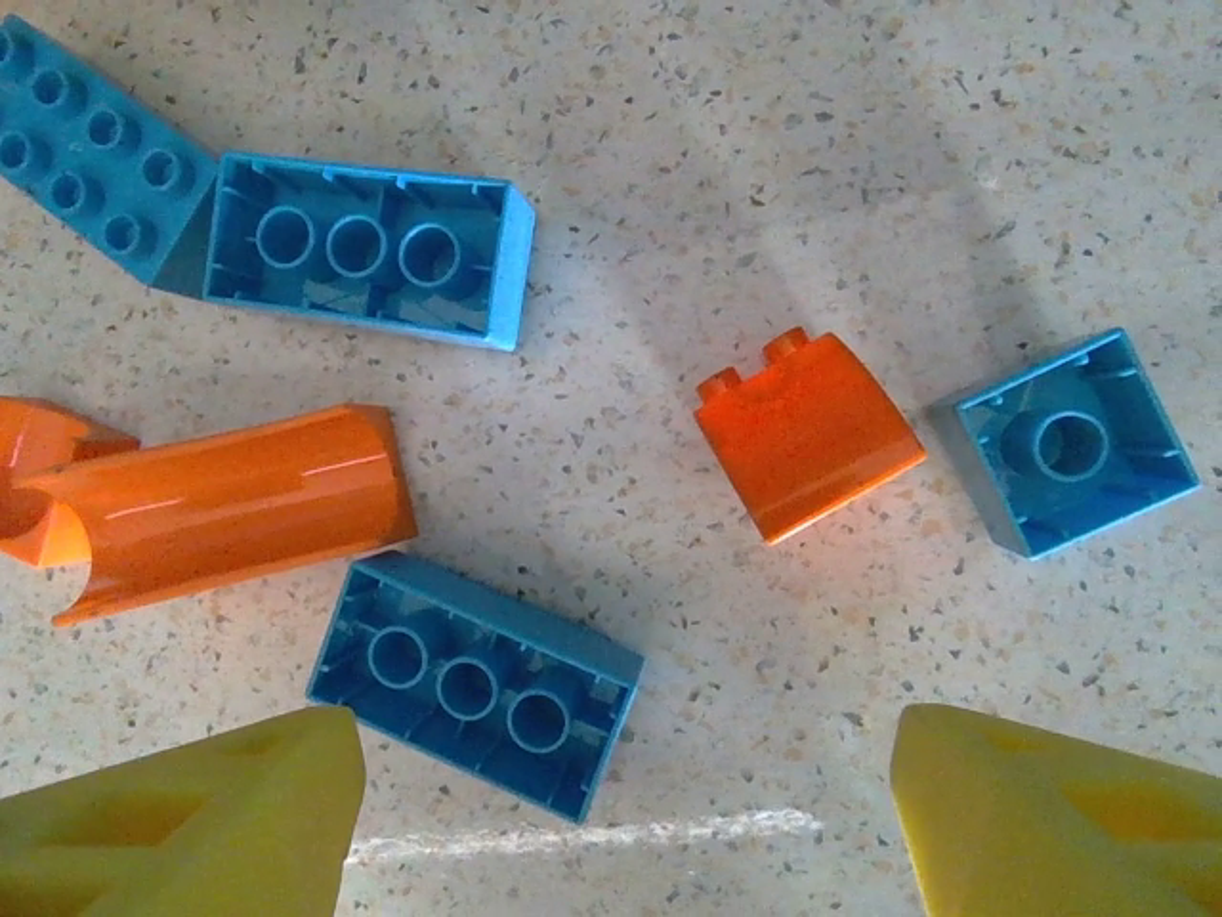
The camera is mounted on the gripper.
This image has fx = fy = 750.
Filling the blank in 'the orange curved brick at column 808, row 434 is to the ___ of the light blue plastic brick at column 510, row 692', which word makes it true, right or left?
Right
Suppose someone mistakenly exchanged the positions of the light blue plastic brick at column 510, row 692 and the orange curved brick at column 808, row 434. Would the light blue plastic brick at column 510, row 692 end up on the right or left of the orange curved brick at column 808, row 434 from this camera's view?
Right
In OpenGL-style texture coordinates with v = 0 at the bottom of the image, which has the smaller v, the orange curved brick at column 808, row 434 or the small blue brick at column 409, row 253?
The orange curved brick
